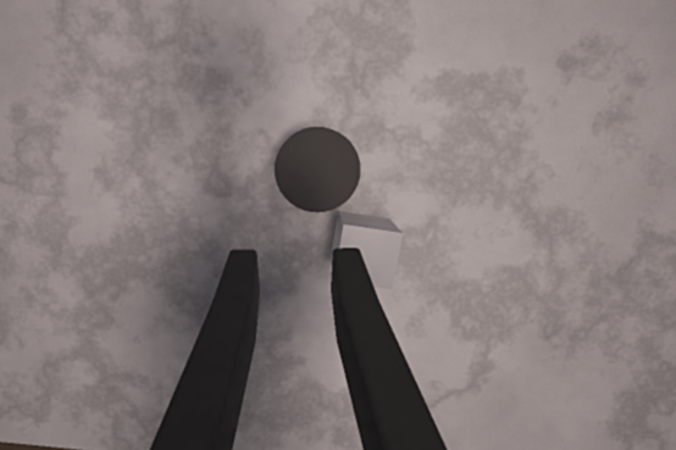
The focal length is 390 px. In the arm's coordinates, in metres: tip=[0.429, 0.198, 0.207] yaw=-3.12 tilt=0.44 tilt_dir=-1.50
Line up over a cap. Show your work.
Cap: at (317, 170)
Where the gripper would land: (299, 195)
Offset right in the picture ~ 0.011 m
Offset up in the picture ~ 0.014 m
Picture right, in the arm's axes = (cos(yaw), sin(yaw)) = (cos(-3.12), sin(-3.12)) = (-1.000, -0.022)
Picture up, in the arm's axes = (-sin(yaw), cos(yaw)) = (0.022, -1.000)
Move = offset right * picture right + offset up * picture up = 0.011 * (-1.000, -0.022) + 0.014 * (0.022, -1.000) = (-0.011, -0.014) m
Target = tip + move = (0.429, 0.198) + (-0.011, -0.014) = (0.418, 0.184) m
Distance to move = sqrt((-0.011)**2 + (-0.014)**2) = 0.018 m
Already lined up (within 0.02 m)? 0.018 < 0.02, so yes
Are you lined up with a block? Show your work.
Block: at (371, 243)
Where the gripper would land: (299, 195)
Offset right in the picture ~ 0.039 m
Offset up in the picture ~ -0.023 m
Picture right, in the arm's axes = (cos(yaw), sin(yaw)) = (cos(-3.12), sin(-3.12)) = (-1.000, -0.022)
Picture up, in the arm's axes = (-sin(yaw), cos(yaw)) = (0.022, -1.000)
Move = offset right * picture right + offset up * picture up = 0.039 * (-1.000, -0.022) + (-0.023) * (0.022, -1.000) = (-0.040, 0.022) m
Target = tip + move = (0.429, 0.198) + (-0.040, 0.022) = (0.389, 0.220) m
Distance to move = sqrt((-0.040)**2 + 0.022**2) = 0.046 m
Lined up (within 0.02 m)? 0.046 >= 0.02, so no
